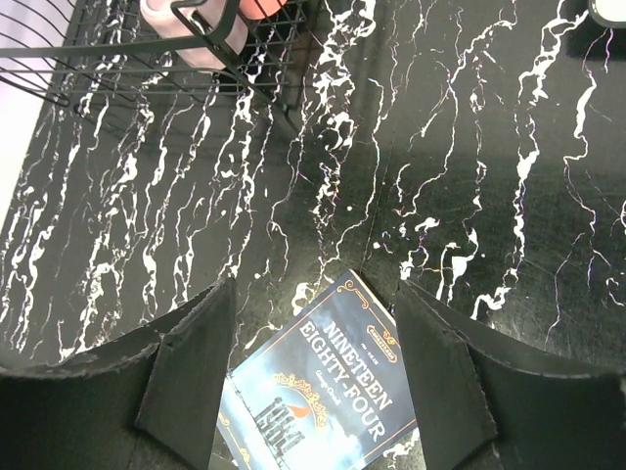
If the book at pixel (318, 399) were nudged slightly to the left in the image, would the gap between it and the mauve cup at pixel (157, 14) in the photo shrink?
1: no
2: yes
-> 2
If a push sent the book at pixel (318, 399) sliding toward the mauve cup at pixel (157, 14), which direction would it head from the camera's viewpoint, right or left?
1: right
2: left
-> 2
